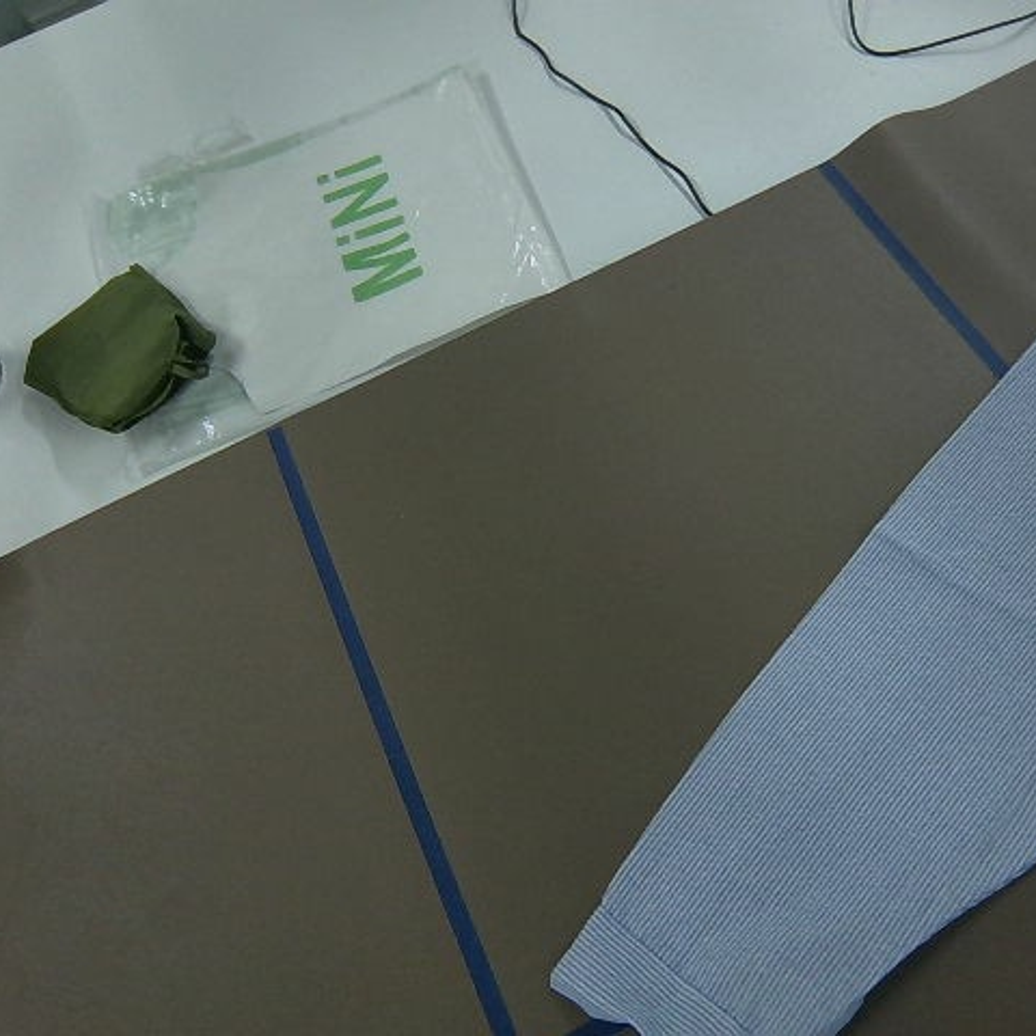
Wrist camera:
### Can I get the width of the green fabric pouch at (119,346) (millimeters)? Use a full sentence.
The physical width of the green fabric pouch at (119,346) comes out to 117 mm.

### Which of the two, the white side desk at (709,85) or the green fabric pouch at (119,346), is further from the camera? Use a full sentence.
Of the white side desk at (709,85) and the green fabric pouch at (119,346), the more distant from the viewpoint is the white side desk.

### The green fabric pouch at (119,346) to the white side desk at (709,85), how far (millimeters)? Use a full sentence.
The direct distance between the green fabric pouch at (119,346) and the white side desk at (709,85) works out to 527 mm.

